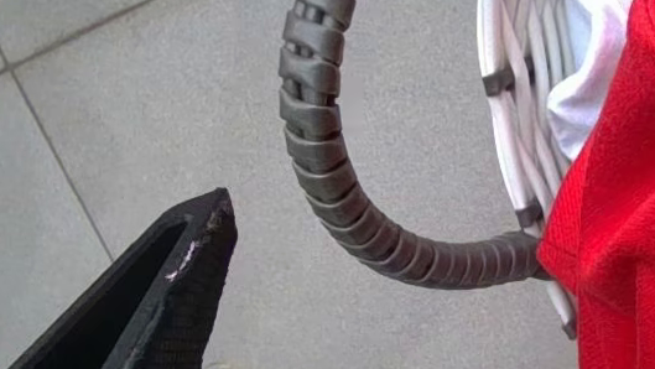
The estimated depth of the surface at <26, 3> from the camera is 73.5cm.
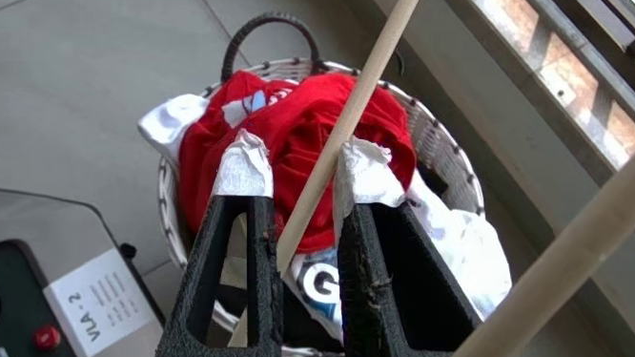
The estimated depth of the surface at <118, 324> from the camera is 69.1cm.
